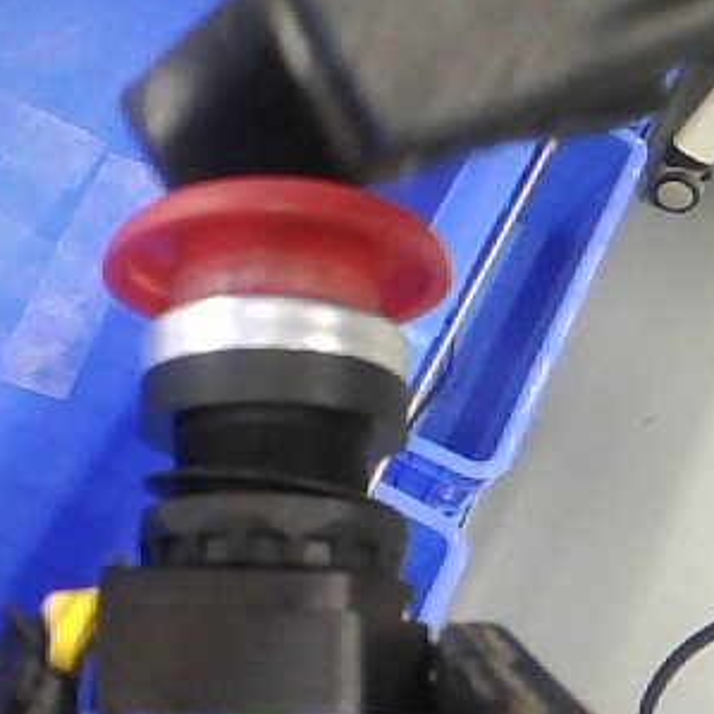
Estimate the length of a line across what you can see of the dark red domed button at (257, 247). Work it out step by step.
True size ~ 3.4 cm
Edge pixels: (111, 246), (443, 249)
Size in pixels = sqrt((443 - 111)**2 + (249 - 246)**2) = 332 px
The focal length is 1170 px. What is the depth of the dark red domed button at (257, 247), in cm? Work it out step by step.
Depth = focal length * true size / size in pixels = 1170 * 3.4 / 332 = 12.0 cm
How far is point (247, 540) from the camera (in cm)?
10.8
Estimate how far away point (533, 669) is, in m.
0.10
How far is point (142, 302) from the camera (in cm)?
12.8
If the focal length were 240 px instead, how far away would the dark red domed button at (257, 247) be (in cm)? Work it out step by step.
Depth = focal length * true size / size in pixels = 240 * 3.4 / 332 = 2.5 cm
